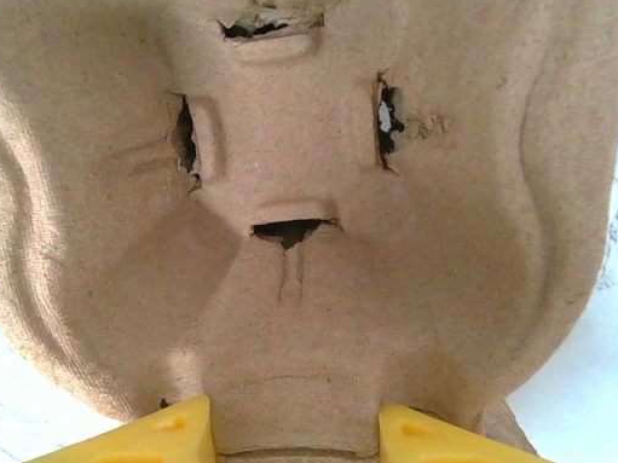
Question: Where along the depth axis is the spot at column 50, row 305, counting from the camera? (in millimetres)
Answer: 83 mm.

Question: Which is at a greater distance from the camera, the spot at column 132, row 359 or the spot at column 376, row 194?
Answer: The spot at column 376, row 194.

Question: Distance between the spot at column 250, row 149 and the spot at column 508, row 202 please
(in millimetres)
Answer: 64 mm.

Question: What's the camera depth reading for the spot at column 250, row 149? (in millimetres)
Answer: 119 mm.

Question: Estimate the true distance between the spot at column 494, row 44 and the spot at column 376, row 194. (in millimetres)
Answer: 44 mm.

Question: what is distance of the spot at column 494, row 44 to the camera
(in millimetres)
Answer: 79 mm.

